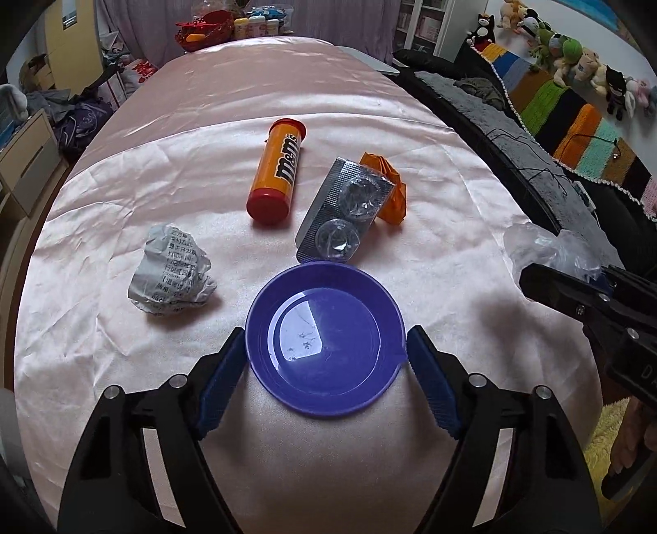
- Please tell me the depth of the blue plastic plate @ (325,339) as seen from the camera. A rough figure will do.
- 12 cm
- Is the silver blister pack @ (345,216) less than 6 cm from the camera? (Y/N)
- N
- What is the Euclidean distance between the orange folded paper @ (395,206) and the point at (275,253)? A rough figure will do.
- 8 cm
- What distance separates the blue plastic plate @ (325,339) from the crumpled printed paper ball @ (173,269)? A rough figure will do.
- 8 cm
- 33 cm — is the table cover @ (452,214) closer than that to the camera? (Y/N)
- Y
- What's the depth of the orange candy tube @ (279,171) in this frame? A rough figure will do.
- 15 cm
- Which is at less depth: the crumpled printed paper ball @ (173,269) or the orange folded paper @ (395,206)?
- the crumpled printed paper ball
